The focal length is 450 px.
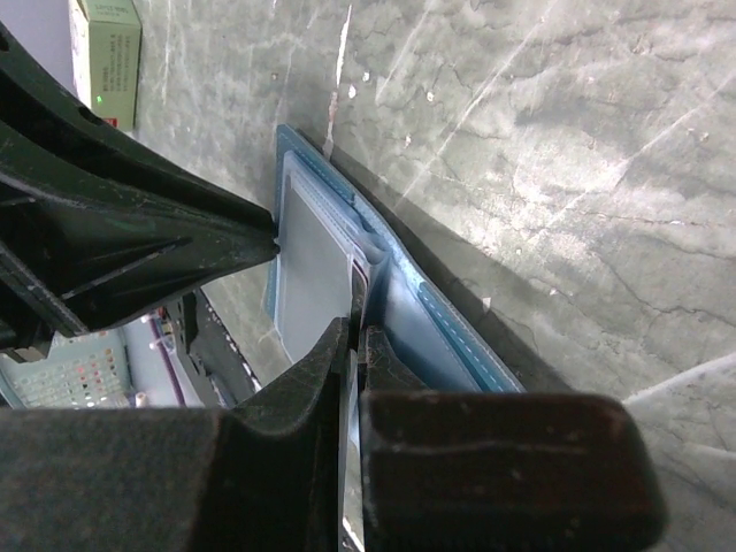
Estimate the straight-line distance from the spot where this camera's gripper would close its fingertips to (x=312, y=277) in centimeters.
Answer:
3.9

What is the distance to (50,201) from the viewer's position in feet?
0.472

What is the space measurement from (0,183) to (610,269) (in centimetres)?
16.9

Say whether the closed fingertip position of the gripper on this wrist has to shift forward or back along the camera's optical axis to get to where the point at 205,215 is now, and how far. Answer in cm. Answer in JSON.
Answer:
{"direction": "forward", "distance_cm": 2.4}

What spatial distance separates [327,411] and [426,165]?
0.080m

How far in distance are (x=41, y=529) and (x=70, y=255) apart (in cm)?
15.8

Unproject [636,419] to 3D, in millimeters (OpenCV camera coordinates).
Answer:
(57, 32, 98)

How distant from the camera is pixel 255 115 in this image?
0.676ft

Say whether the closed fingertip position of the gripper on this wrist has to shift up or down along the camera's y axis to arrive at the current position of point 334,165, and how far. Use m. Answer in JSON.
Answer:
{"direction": "up", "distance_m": 0.056}

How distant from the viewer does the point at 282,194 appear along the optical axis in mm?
188

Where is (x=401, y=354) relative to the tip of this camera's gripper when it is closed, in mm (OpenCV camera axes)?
(11, 8, -11)

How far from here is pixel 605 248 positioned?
9.5cm

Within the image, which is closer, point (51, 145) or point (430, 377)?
point (430, 377)

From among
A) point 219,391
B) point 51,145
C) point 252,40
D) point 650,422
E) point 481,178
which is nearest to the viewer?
point 650,422

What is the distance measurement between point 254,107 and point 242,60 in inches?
0.86

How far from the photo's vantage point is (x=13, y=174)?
125mm

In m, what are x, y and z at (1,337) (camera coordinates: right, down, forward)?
(-0.130, 0.022, 0.155)

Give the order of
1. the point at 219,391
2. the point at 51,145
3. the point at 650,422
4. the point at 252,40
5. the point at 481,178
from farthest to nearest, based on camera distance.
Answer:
the point at 219,391
the point at 252,40
the point at 51,145
the point at 481,178
the point at 650,422

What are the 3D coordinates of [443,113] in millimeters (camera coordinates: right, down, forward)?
(18, -43, 120)

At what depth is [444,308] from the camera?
0.121 meters

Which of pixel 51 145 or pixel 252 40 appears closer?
pixel 51 145

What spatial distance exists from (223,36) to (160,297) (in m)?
0.128

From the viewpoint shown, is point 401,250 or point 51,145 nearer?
point 401,250

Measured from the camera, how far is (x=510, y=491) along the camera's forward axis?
30 millimetres

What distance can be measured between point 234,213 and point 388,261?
8.5 centimetres

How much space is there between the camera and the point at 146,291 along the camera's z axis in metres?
0.178

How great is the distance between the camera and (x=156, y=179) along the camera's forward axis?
177mm
